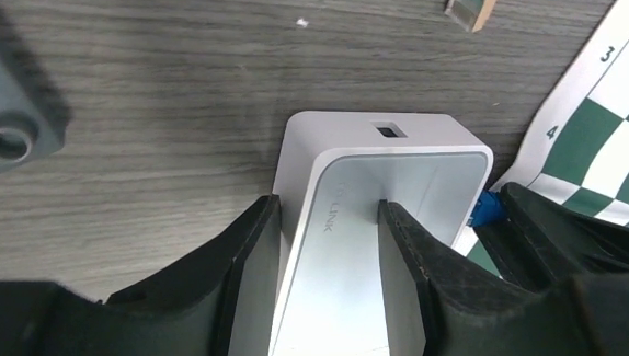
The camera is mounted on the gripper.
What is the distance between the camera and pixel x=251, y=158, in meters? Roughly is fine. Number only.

0.15

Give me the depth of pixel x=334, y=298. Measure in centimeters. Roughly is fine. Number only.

16

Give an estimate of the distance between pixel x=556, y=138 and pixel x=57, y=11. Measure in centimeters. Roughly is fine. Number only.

19

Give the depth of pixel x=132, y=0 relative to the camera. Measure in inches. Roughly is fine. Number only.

4

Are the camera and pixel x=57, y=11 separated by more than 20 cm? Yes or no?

no

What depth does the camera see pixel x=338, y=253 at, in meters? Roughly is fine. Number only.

0.15

